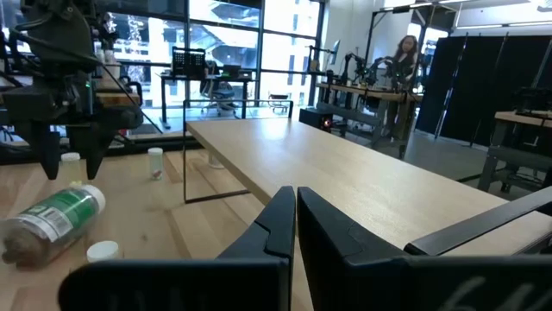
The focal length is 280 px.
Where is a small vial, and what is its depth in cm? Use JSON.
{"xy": [153, 151], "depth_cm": 54.7}
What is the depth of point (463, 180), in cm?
294.7
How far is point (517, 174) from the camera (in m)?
2.639
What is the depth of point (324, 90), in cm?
409.9
